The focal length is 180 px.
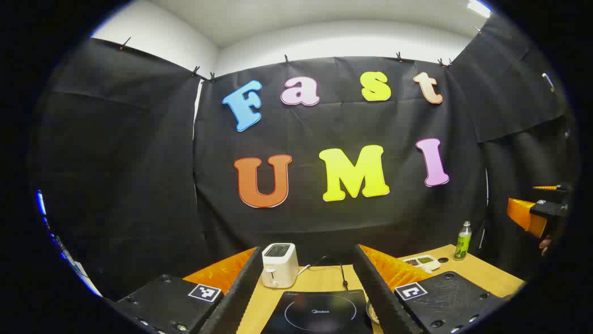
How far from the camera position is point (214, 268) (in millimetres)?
99

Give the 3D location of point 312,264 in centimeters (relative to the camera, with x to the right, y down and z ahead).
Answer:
(7.2, 54.9, 77.4)

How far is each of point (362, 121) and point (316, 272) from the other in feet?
2.888

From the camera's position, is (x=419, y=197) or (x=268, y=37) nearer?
(x=419, y=197)

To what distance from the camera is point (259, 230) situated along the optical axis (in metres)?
0.858

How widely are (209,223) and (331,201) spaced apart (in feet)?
2.241

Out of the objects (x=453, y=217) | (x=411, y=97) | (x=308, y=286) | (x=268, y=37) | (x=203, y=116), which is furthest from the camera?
(x=268, y=37)

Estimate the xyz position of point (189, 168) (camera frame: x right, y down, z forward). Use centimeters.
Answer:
(-60.5, 0.9, 88.8)

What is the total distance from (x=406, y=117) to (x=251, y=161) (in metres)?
0.897

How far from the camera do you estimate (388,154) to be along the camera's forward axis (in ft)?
2.757

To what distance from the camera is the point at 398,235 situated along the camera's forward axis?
2.415 feet

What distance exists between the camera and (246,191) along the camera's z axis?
907 mm

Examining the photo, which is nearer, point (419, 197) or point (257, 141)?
point (419, 197)

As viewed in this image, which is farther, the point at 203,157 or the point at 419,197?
the point at 203,157

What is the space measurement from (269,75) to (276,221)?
1.003 m

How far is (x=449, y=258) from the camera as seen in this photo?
18.20 inches

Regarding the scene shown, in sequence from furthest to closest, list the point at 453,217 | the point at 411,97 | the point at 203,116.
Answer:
the point at 203,116
the point at 411,97
the point at 453,217

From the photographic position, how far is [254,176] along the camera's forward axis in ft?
3.022

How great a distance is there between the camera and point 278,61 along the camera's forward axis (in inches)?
43.63

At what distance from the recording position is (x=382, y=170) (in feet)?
2.723

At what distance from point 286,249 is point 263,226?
253 mm

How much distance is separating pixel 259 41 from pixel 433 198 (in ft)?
8.026

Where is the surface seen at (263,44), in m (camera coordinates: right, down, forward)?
(-0.428, -1.629, 1.639)
